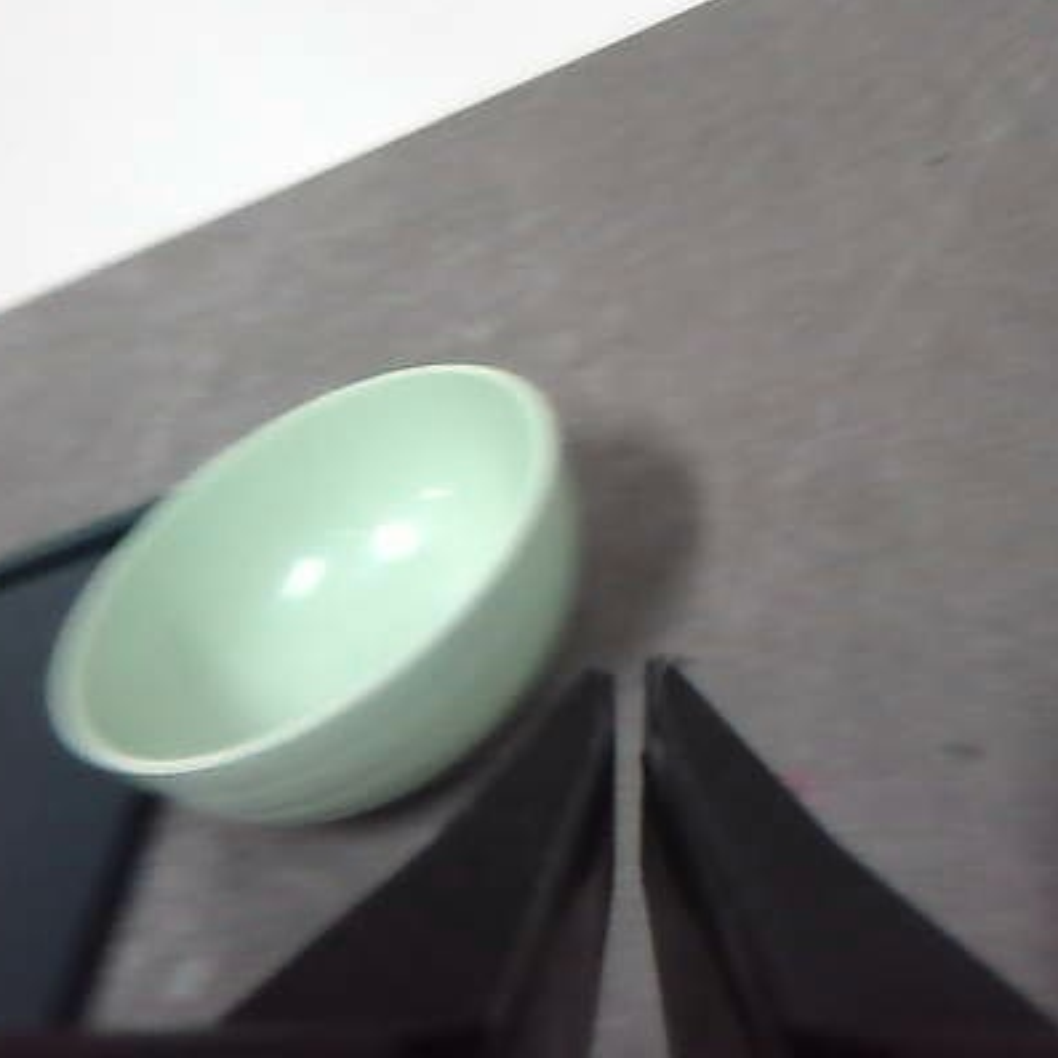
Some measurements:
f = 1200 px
Operator: For a two-finger grasp, how wide is the bowl?
(A) 4.4 cm (B) 2.6 cm (C) 12.2 cm (D) 7.3 cm
Robot: (C) 12.2 cm
